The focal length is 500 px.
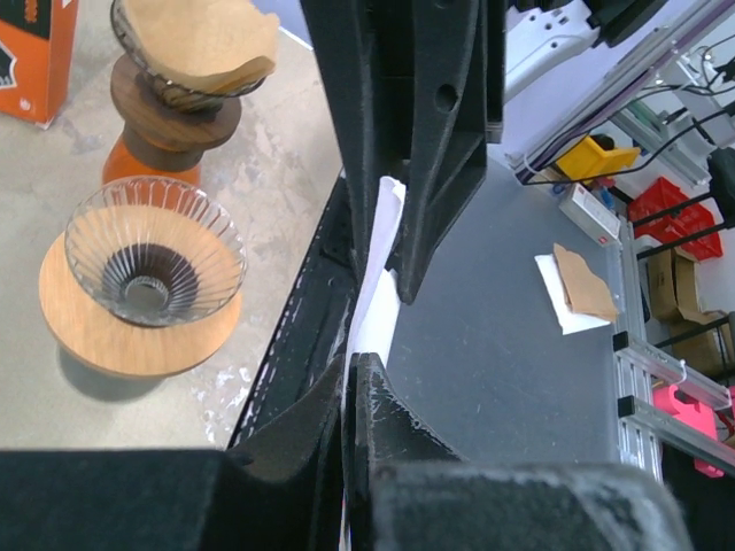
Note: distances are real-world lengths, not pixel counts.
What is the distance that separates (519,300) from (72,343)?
57.3 centimetres

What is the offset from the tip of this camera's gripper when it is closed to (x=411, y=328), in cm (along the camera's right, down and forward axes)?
(5.5, 3.7, 43.9)

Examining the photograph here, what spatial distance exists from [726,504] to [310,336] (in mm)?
781

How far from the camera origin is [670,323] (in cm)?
236.0

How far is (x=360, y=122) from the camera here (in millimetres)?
185

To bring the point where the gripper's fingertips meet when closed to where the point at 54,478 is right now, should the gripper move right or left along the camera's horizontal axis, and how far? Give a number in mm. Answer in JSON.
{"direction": "left", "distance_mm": 19}

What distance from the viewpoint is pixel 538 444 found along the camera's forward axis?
0.604 m

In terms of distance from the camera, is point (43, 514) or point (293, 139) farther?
point (293, 139)

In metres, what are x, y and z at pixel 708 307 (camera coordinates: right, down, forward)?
(1.827, 0.169, 2.559)

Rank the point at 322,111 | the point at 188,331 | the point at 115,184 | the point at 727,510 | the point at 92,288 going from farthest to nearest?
the point at 727,510 → the point at 322,111 → the point at 188,331 → the point at 115,184 → the point at 92,288

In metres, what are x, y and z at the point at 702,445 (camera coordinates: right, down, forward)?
(0.519, 0.264, 0.736)

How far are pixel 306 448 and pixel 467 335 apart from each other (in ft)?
1.858

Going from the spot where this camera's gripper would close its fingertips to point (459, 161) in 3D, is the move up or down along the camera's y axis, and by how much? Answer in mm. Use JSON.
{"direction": "up", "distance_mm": 74}

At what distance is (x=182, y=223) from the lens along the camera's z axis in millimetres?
320

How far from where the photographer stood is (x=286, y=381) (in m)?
0.487

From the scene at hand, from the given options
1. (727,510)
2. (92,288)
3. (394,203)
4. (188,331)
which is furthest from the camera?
(727,510)

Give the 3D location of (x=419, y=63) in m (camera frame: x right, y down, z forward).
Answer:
(0.018, -0.073, 0.170)

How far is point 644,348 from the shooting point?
0.770 metres

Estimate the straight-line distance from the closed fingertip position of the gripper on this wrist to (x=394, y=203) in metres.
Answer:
0.075

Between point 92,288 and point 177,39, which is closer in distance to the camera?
point 92,288

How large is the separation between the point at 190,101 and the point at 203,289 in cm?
15.1

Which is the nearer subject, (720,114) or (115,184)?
(115,184)

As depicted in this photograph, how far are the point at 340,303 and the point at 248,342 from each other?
0.378 feet

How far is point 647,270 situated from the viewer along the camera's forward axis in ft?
8.513

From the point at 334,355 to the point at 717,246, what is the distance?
2.898m

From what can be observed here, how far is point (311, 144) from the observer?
65.5cm

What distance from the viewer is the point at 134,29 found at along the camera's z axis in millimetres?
317
